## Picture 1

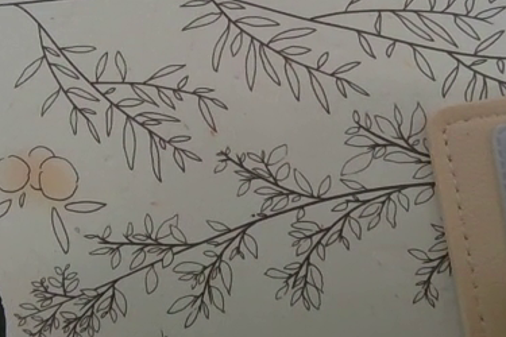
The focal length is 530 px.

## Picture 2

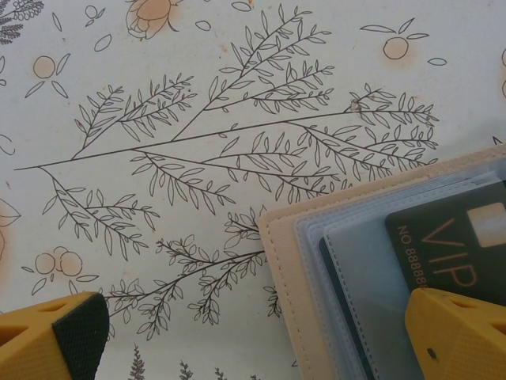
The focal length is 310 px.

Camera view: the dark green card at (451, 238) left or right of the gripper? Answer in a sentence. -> The answer is right.
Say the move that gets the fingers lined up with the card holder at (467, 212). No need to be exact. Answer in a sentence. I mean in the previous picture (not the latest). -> Correction is 0.04 m to the right and 0.01 m up.
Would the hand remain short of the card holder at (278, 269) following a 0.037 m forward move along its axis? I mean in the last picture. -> no
